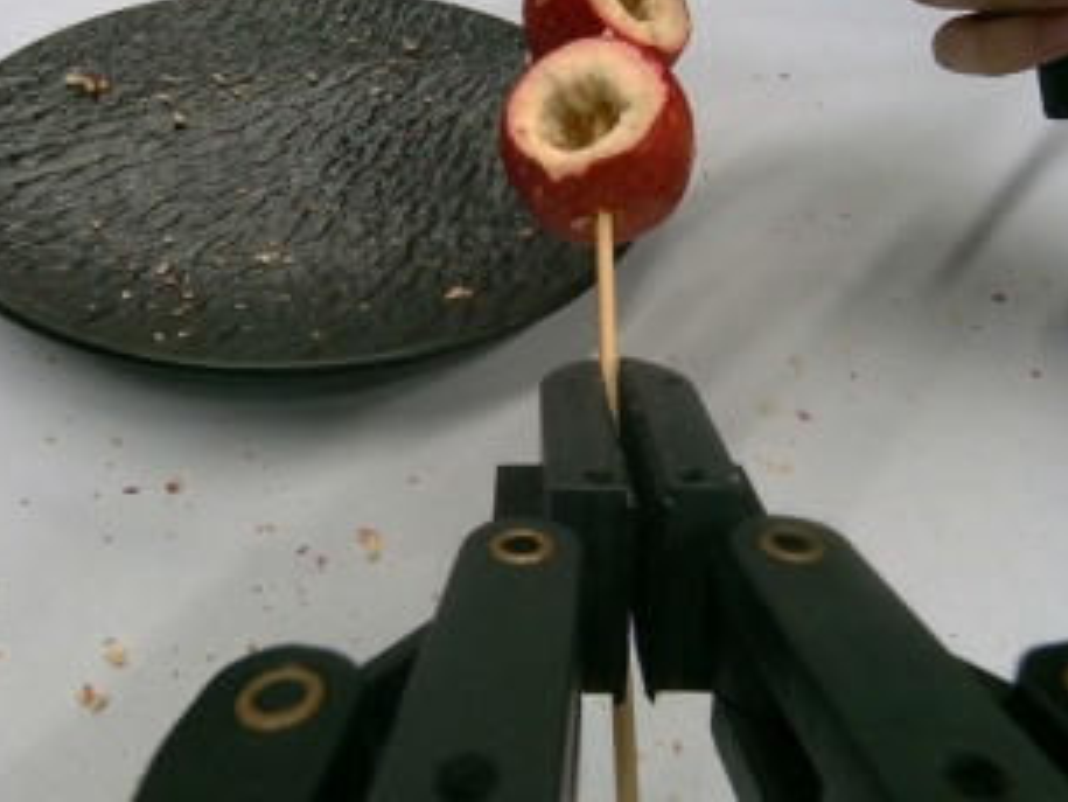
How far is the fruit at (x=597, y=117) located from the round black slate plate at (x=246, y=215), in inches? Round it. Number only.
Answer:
6
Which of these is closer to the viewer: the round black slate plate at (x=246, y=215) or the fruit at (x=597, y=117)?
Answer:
fruit
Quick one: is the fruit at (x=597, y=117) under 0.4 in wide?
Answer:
no
